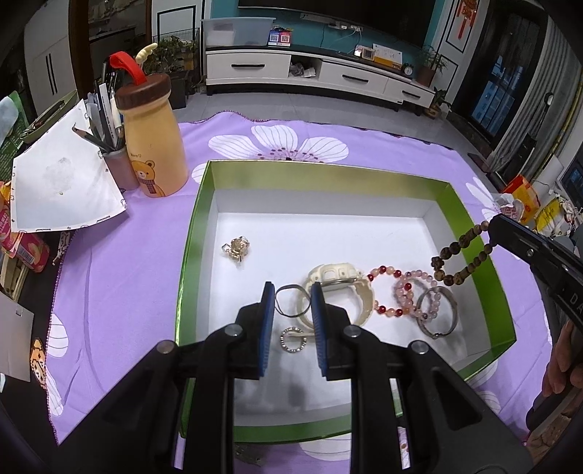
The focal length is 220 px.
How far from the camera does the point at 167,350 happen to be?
0.209ft

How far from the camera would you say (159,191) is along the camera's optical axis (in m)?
0.234

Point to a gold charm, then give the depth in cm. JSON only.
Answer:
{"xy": [236, 249], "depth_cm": 20.0}

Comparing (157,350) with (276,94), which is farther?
(276,94)

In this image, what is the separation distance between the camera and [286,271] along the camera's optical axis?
0.209 m

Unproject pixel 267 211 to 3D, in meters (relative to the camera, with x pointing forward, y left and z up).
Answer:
(0.241, 0.026, 0.021)

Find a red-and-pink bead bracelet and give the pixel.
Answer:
(386, 292)

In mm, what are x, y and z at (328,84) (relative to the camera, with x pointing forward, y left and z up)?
(1469, -293, 1145)

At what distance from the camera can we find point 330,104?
151.5 cm

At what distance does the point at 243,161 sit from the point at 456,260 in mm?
258

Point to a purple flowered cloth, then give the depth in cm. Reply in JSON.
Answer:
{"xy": [128, 292], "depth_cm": 16.9}

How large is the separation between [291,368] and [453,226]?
237 mm

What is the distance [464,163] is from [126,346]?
734 mm

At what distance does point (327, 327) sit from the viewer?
83mm

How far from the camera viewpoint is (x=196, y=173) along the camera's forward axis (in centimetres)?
27.2

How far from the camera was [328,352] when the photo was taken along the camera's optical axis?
72 millimetres

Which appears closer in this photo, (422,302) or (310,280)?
(310,280)

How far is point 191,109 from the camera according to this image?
1.253 metres

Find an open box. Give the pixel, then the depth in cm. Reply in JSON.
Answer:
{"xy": [459, 211], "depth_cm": 20.9}

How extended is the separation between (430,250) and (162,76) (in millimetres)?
369

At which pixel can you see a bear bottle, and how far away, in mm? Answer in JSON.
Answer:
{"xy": [153, 146], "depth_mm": 191}

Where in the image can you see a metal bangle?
(437, 314)

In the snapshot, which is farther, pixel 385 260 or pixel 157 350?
pixel 385 260
